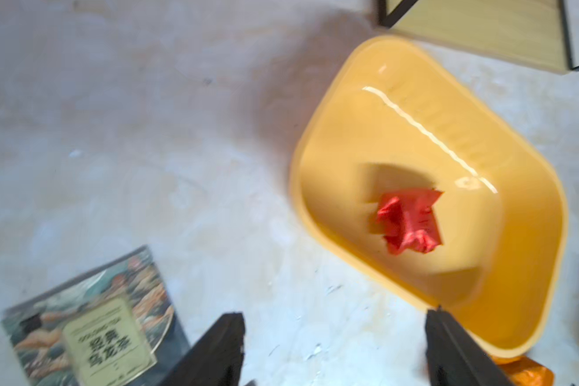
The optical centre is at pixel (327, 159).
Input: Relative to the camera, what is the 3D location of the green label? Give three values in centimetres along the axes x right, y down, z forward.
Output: (-14.8, 10.9, 19.2)
